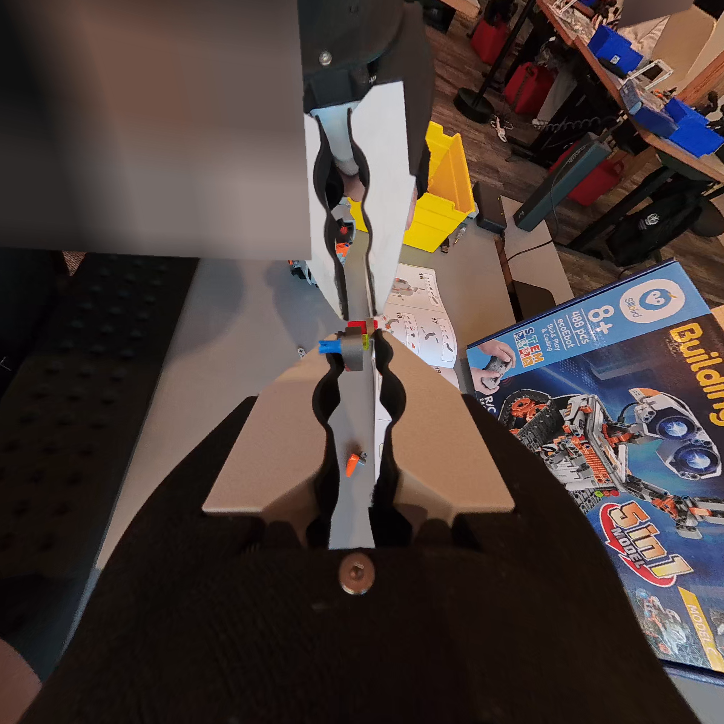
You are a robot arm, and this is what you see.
### camera to the grey beam at [354, 352] distance pls
Give it in centimeters. Digits only.
12.5

### From the camera, how far is the blue kit box at [611, 411]? Give it in centimeters. Digits only.
29.0

### Range to the instruction booklet at [423, 321]? Give it in centimeters. Digits only.
43.1

